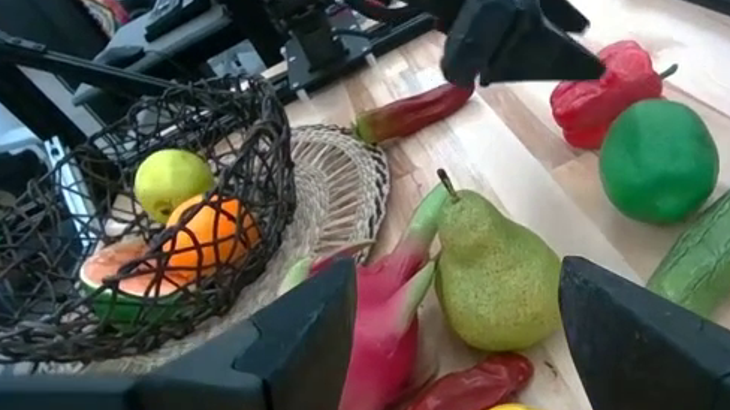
**What is the true 3D distance from the green cucumber seen at x=723, y=246 to the round green fruit seen at x=658, y=150?**
Roughly 6.4 cm

**Could you tell me the width of the round green fruit seen at x=658, y=150?**
Roughly 7.1 cm

**Estimate depth: the round green fruit seen at x=658, y=150.**
Roughly 28.3 cm

